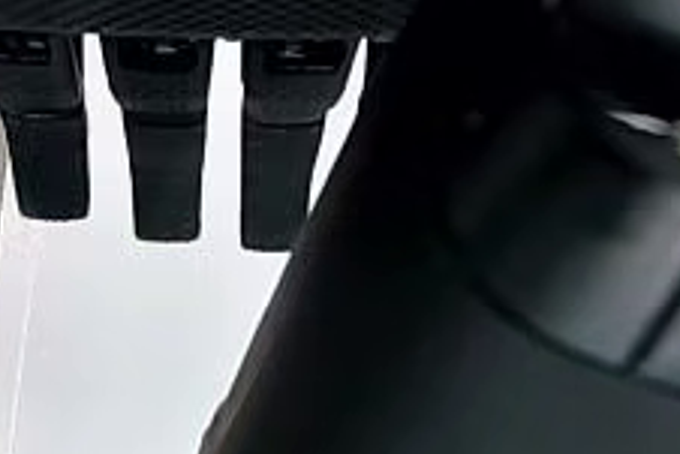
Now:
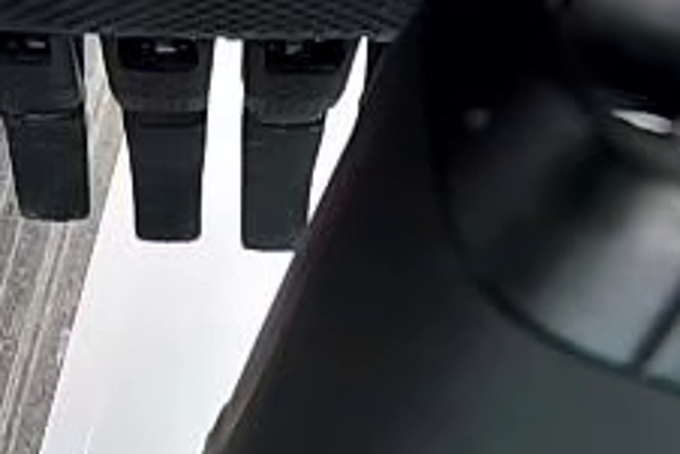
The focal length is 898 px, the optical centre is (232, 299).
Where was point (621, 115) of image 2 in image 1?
on the gripper
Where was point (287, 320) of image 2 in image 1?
on the gripper
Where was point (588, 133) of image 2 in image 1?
on the gripper
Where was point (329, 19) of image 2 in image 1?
on the gripper
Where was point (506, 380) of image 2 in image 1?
on the gripper
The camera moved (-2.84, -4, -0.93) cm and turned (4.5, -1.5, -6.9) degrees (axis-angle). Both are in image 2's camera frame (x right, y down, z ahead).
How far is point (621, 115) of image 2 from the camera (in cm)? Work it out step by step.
In image 1: it moves with the camera, so can't triangulate
Depth ≈ 4.8 cm
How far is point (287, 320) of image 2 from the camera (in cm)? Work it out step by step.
In image 1: it moves with the camera, so can't triangulate
Depth ≈ 6.6 cm
